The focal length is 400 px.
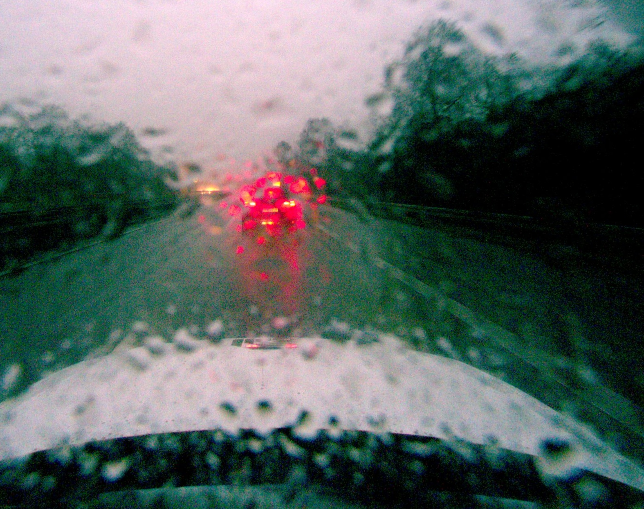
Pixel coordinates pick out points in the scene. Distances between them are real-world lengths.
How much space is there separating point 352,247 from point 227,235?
3630mm

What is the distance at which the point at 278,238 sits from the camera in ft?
37.9

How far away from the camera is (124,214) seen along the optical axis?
63.9 ft

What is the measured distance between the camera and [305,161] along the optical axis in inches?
1859

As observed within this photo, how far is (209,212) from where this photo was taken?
151ft

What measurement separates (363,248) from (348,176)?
3839 centimetres

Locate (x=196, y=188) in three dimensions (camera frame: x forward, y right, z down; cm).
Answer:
(4534, -1507, -766)

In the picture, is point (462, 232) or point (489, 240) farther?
point (462, 232)

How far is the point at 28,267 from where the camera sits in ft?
24.6

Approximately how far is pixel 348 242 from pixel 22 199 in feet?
31.4

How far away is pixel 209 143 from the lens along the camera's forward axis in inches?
1759

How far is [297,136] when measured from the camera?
46458mm

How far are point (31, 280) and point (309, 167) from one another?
42532 mm

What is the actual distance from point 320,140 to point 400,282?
137ft

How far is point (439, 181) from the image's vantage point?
2414 centimetres

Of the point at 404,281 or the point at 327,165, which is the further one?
the point at 327,165

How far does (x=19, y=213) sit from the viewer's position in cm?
1046

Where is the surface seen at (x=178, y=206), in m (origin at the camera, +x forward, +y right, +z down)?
(44.94, -17.07, -5.42)

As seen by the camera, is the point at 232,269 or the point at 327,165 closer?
the point at 232,269

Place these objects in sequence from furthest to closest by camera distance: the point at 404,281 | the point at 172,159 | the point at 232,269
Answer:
the point at 172,159 > the point at 232,269 > the point at 404,281

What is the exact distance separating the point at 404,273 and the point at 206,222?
4178 cm

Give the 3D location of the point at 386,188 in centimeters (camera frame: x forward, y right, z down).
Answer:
(4263, 654, -697)

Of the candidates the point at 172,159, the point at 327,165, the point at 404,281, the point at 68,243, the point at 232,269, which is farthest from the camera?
the point at 327,165
